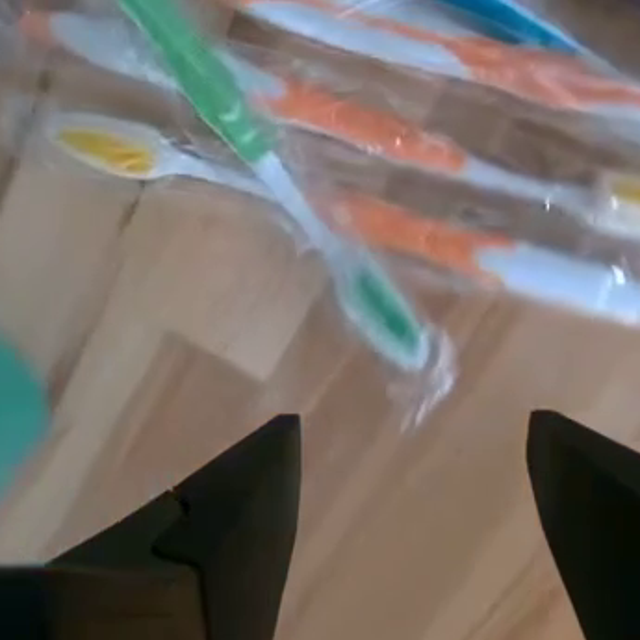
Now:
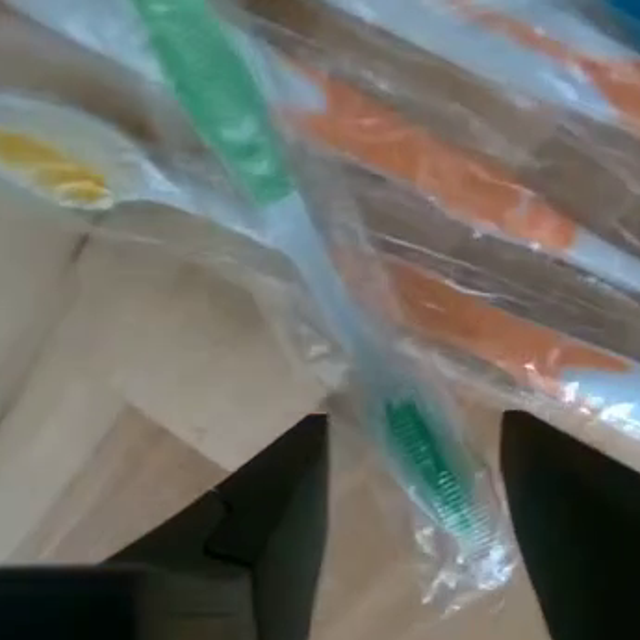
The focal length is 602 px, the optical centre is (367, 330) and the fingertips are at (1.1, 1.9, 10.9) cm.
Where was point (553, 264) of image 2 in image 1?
[455, 182]
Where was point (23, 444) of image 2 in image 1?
[96, 371]
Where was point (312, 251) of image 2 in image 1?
[290, 190]
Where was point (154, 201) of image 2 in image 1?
[182, 174]
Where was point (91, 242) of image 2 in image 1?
[138, 209]
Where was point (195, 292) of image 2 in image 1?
[214, 239]
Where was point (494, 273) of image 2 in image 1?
[416, 194]
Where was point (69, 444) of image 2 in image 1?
[128, 368]
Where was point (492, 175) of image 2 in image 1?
[403, 125]
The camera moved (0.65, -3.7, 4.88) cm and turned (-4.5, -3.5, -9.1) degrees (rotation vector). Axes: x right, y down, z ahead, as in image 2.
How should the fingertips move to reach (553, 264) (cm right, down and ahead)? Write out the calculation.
Same point in image 1: (455, 182)
Lens distortion: small
Corrected for the turn = (455, 182) rotated by (4.5, 3.5, 9.1) degrees = (522, 148)
Parallax in y = 148 − 264 = -116 px
Pixels from centre = 148 − 330 = -182 px
Depth = (focal length × move down − pixels from centre × move ahead) / parallax = (602 × (-3.7) − (-182) × 4.88) / (-116) = (-2227.4 − (-888.16)) / (-116) = -1339.24 / (-116) = 11.5 cm
Right of the camera = (x − centre x) × depth / focal length = (553 − 367) × 11.5 / 602 = 3.6 cm
Down from the camera = (y − centre y) × depth / focal length = (264 − 330) × 11.5 / 602 = -1.3 cm
From the fingertips = (right, down, depth) − fingertips = (3.6, -1.3, 11.5) − (1.1, 1.9, 10.9) = (2.5, -3.2, 0.6) cm
Would closing now pinch that exact spot? no
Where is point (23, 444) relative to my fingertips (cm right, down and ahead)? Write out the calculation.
Same point in image 1: (96, 371)
Lens distortion: small
Corrected for the turn = (96, 371) rotated by (4.5, 3.5, 9.1) degrees = (140, 284)
Parallax in y = 284 − 444 = -160 px
Pixels from centre = 284 − 330 = -46 px
Depth = (focal length × move down − pixels from centre × move ahead) / parallax = (602 × (-3.7) − (-46) × 4.88) / (-160) = (-2227.4 − (-224.48)) / (-160) = -2002.92 / (-160) = 12.5 cm
Right of the camera = (x − centre x) × depth / focal length = (23 − 367) × 12.5 / 602 = -7.1 cm
Down from the camera = (y − centre y) × depth / focal length = (444 − 330) × 12.5 / 602 = 2.4 cm
From the fingertips = (right, down, depth) − fingertips = (-7.1, 2.4, 12.5) − (1.1, 1.9, 10.9) = (-8.2, 0.5, 1.6) cm
Would closing now pinch that exact spot? no
